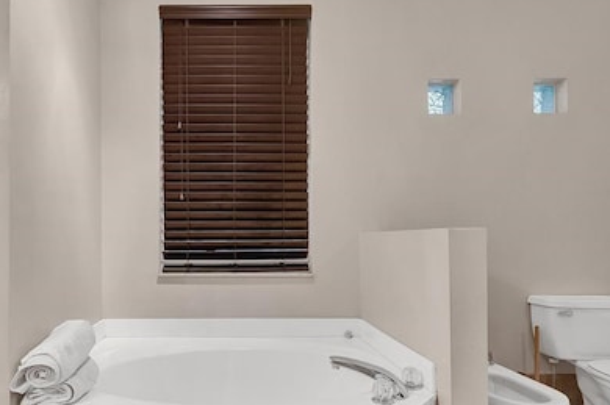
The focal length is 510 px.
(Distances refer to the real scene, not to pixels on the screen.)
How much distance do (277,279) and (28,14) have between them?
1.68 m

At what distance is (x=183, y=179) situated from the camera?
106 inches

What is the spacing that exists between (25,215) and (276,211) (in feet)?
4.47

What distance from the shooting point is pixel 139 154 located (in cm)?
264

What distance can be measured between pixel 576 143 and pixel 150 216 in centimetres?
232

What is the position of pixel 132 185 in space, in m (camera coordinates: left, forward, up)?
(0.92, 2.63, 0.09)

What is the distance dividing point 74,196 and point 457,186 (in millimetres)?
1961

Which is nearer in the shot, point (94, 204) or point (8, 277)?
point (8, 277)

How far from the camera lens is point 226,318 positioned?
2629 mm

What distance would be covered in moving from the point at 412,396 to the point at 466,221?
134cm

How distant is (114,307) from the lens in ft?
8.47

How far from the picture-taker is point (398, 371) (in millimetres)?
2020

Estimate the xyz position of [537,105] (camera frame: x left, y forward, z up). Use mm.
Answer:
(-1250, 3062, 526)

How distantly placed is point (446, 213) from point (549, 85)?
36.7 inches

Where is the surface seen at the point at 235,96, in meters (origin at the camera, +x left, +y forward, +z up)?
(0.38, 2.76, 0.57)

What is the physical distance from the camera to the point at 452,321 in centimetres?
177

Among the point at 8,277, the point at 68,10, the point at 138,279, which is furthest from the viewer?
the point at 138,279

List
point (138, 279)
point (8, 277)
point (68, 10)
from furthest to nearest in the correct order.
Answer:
point (138, 279) → point (68, 10) → point (8, 277)

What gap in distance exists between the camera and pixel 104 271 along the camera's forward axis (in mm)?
2584

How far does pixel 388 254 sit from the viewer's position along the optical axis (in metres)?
2.32

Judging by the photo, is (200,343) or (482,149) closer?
(200,343)

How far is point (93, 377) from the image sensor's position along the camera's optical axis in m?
1.72
